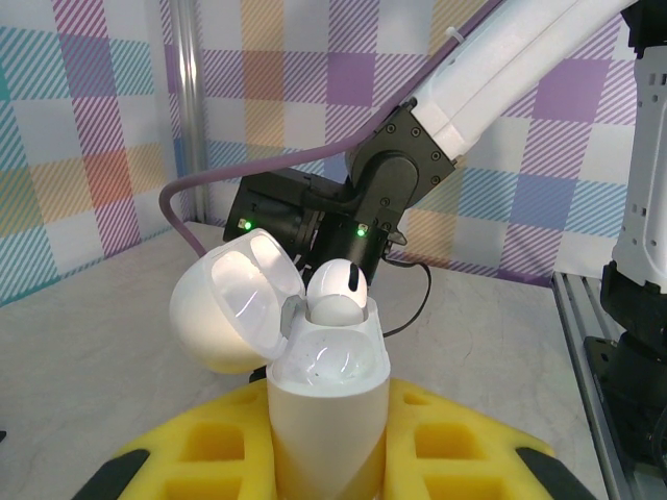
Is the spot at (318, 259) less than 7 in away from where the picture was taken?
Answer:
Nope.
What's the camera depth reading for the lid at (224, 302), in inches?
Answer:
2.4 in.
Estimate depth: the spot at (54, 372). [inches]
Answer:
16.9 in.
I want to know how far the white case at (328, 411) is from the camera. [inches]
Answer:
2.4 in.
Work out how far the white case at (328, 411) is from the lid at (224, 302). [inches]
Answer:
0.9 in.
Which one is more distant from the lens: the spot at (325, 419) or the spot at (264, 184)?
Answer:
The spot at (264, 184).
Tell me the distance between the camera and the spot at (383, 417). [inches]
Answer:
2.6 in.
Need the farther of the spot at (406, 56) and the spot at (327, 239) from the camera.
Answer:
The spot at (406, 56).
